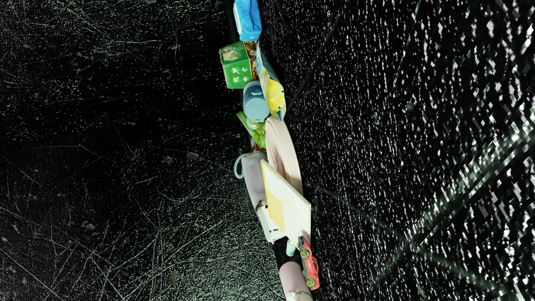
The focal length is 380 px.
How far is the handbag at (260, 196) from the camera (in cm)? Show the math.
Edge pixels: (252, 152), (272, 242)
Physical span across the view ≈ 24.1 cm
Span in pixels = √((272 − 252)² + (242 − 152)²) = 92 px
Distance = focal length × physical span ÷ span in pixels = 380 × 24.1 ÷ 92 = 99.5 cm
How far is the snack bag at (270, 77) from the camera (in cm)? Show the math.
Edge pixels: (258, 42), (282, 120)
Physical span across the view ≈ 16.9 cm
Span in pixels = √((282 − 258)² + (120 − 42)²) = 82 px
Distance = focal length × physical span ÷ span in pixels = 380 × 16.9 ÷ 82 = 78.3 cm
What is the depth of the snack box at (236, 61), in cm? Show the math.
Edge pixels: (239, 40), (239, 89)
Physical span across the view ≈ 13.1 cm
Span in pixels = 89 − 40 = 49 px
Distance = focal length × physical span ÷ span in pixels = 380 × 13.1 ÷ 49 = 101.6 cm
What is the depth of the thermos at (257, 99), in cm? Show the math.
Edge pixels: (249, 82), (262, 122)
Physical span across the view ≈ 10.1 cm
Span in pixels = √((262 − 249)² + (122 − 82)²) = 42 px
Distance = focal length × physical span ÷ span in pixels = 380 × 10.1 ÷ 42 = 91.4 cm
